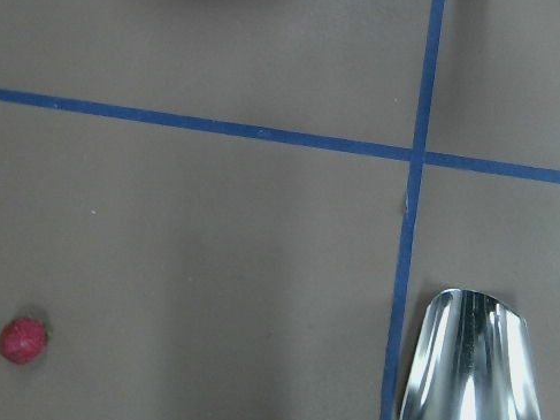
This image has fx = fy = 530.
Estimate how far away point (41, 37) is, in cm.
42.8
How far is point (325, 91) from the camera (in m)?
0.42
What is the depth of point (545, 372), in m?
0.39
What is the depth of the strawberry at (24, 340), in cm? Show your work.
Real size ~ 3.2 cm
Endpoints: (7, 323), (39, 355)
Size in pixels = sqrt((39 - 7)**2 + (355 - 323)**2) = 45 px
Distance = focal length * real size / size in pixels = 530 * 3.2 / 45 = 37.7 cm
